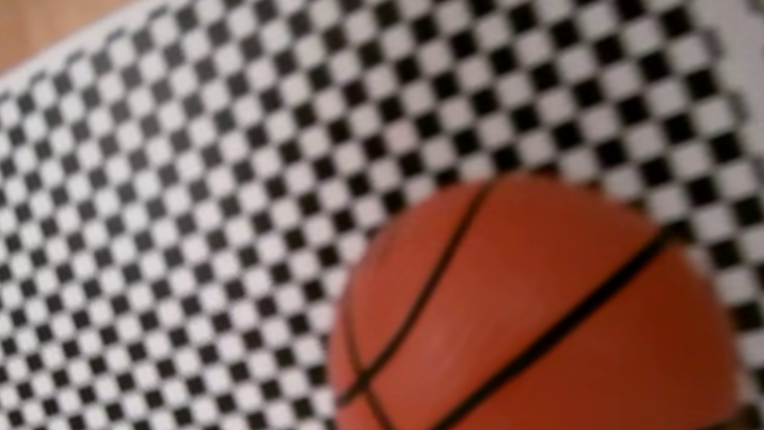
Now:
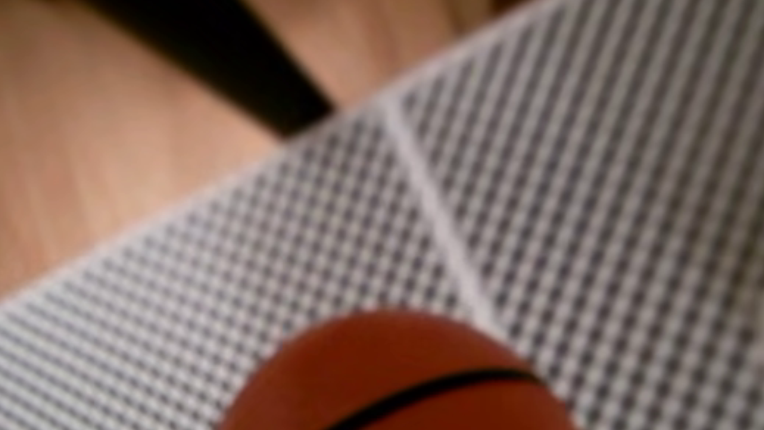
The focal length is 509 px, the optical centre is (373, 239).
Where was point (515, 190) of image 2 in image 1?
out of view
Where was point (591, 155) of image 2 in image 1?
out of view
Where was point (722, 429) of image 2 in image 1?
out of view
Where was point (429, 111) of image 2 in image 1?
out of view
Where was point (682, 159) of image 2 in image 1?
out of view
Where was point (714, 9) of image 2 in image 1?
out of view
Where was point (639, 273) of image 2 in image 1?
out of view
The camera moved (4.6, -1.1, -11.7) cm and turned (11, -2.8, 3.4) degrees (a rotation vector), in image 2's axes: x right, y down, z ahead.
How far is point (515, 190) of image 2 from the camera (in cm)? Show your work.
In image 1: out of view, so can't triangulate
Depth by eye ≈ 21.6 cm
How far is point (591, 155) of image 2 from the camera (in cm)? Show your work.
In image 1: out of view, so can't triangulate
Depth by eye ≈ 21.0 cm
